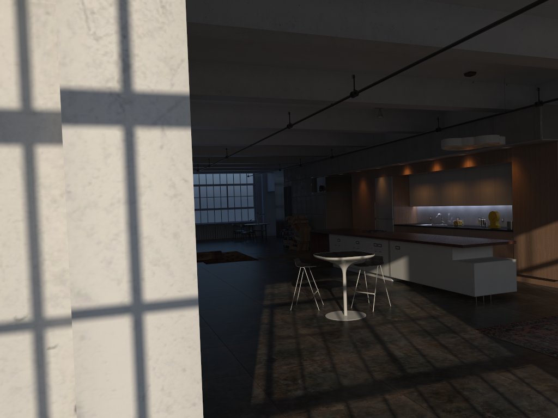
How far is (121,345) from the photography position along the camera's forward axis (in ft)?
5.25

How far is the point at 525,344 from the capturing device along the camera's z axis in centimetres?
560

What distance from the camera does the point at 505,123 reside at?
9.24m

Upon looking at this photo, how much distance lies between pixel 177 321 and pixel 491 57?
18.7ft

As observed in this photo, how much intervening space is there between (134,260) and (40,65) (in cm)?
73

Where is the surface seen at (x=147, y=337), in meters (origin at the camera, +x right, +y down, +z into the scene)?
(-0.51, 0.40, 1.63)

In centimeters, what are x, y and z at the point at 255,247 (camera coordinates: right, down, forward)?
(-184, 116, 2007)

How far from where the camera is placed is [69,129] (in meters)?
1.53

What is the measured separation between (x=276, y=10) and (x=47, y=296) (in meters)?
3.98

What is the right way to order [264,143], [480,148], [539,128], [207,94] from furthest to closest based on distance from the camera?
[264,143] → [480,148] → [539,128] → [207,94]

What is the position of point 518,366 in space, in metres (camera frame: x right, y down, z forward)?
(2.23, 1.50, 4.92)

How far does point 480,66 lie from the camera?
27.0 feet

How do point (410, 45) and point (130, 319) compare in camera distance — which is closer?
point (130, 319)

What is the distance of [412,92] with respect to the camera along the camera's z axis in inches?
345

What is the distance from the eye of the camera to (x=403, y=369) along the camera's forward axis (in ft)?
16.2

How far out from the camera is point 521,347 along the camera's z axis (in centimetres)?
552

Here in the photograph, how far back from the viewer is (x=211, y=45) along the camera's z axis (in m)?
6.66

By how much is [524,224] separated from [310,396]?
6.94 metres

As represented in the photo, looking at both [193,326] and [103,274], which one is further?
[193,326]

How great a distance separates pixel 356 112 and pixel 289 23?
6971 mm

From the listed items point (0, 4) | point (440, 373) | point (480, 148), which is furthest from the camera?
point (480, 148)

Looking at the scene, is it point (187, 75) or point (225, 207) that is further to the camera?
point (225, 207)

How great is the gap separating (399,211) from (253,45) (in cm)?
841
